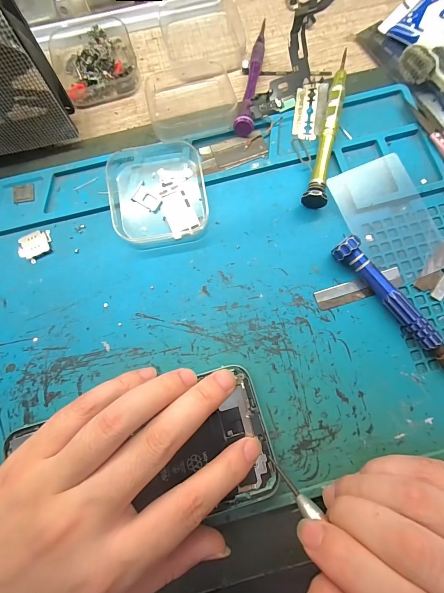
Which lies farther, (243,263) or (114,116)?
(114,116)

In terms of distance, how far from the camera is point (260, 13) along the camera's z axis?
0.797ft

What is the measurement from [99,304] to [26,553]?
0.12 meters

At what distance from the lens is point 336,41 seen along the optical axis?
23.6 centimetres

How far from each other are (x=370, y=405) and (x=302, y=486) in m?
0.06

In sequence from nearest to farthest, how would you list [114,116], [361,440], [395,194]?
[361,440]
[395,194]
[114,116]

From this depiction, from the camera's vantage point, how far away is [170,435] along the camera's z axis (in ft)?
0.45

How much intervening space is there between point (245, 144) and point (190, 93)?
6.7 cm

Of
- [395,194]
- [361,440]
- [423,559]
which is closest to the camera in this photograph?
[423,559]

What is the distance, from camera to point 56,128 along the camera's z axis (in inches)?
7.85

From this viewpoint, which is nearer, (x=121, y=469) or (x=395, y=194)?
(x=121, y=469)

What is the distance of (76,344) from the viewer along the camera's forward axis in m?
0.19

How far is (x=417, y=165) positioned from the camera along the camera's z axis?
208 millimetres

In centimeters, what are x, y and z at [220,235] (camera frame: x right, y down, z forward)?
(-0.1, -4.2, 20.0)

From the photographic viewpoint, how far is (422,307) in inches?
7.35

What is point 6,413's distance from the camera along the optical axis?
17.9 centimetres

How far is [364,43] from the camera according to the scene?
23.3 cm

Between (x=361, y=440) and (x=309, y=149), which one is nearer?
(x=361, y=440)

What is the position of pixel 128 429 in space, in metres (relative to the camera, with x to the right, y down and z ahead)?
(-0.043, 0.061, 0.133)

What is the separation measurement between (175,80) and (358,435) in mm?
287

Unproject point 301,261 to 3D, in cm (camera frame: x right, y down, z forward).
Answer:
(5.3, -2.4, 19.5)

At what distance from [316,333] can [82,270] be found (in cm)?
16.1

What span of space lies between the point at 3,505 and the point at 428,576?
16.9 centimetres
